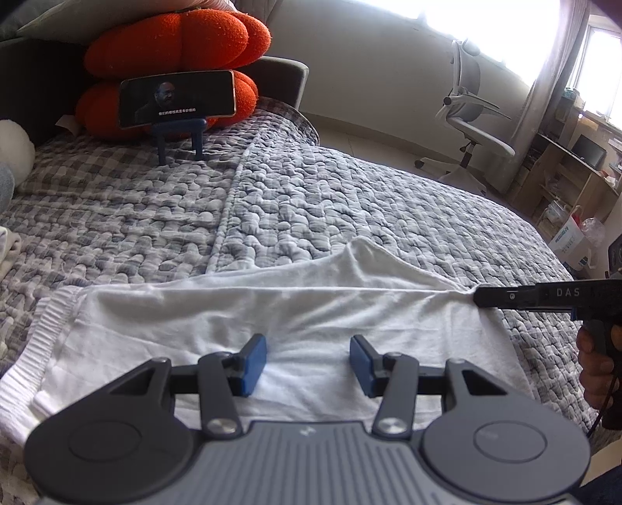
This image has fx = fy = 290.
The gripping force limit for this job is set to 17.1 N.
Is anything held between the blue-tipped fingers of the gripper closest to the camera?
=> No, its fingers are apart with nothing gripped between them.
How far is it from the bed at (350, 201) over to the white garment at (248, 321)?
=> 20.3 centimeters
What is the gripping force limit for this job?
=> 17.1 N
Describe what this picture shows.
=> A gripper with blue fingertips faces a white garment spread on a grey quilted bed, with a second hand-held device at the right, a phone on a stand near orange cushions, and an office chair and desk by the windows.
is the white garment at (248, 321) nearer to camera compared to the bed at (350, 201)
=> yes
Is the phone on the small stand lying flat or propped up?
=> The phone is propped up sideways on the stand.
